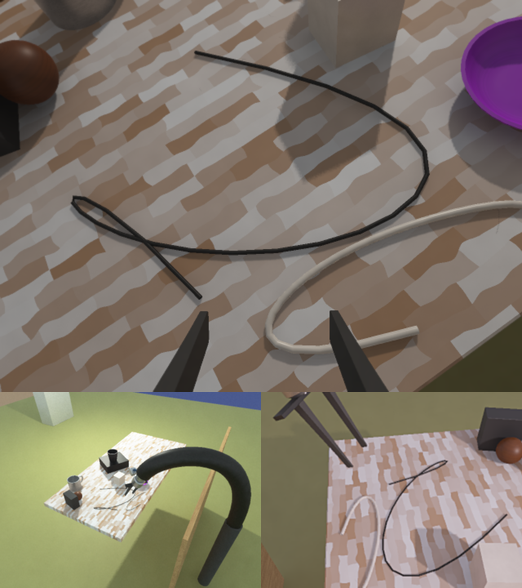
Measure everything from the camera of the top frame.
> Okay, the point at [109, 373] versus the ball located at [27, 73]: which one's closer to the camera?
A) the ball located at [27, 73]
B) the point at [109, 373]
B
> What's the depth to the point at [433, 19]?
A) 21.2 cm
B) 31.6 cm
B
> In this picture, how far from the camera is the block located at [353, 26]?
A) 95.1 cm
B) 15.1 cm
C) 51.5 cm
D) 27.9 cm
D
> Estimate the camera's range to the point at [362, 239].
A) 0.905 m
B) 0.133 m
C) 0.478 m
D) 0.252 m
D
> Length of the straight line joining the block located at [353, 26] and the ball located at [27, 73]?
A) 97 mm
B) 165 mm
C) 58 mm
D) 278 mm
D
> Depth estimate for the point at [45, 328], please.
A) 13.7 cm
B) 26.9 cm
B
